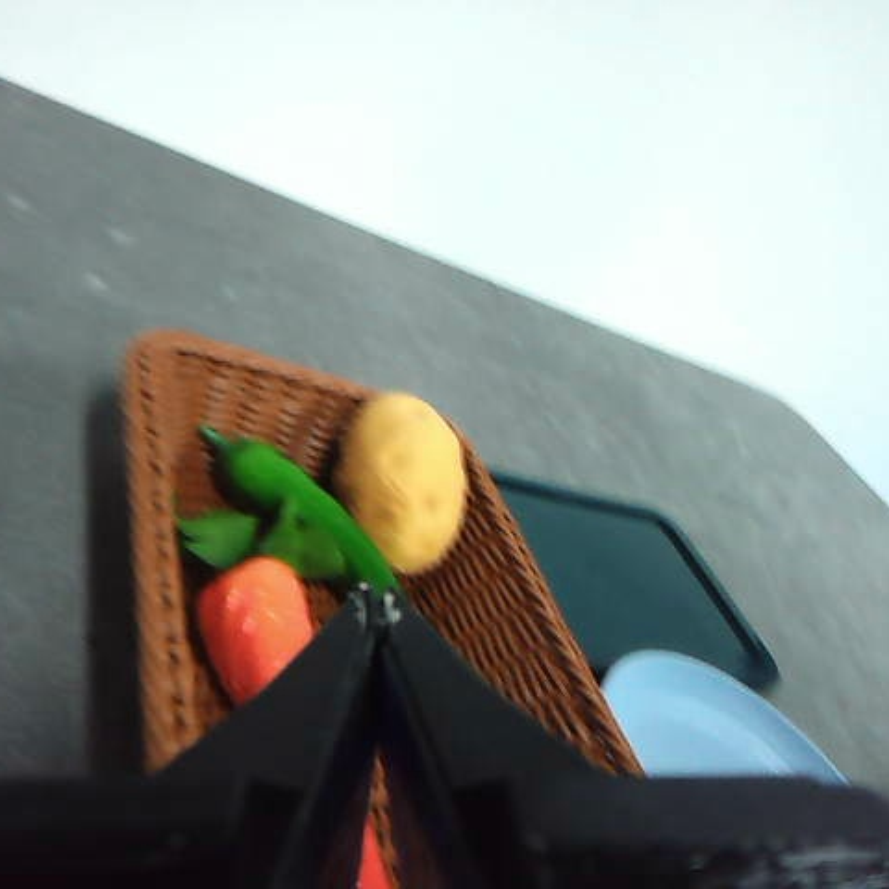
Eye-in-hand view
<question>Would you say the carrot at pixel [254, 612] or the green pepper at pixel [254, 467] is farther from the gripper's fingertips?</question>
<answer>The green pepper.</answer>
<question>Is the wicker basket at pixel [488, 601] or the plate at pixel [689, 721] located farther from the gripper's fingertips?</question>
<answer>The plate.</answer>
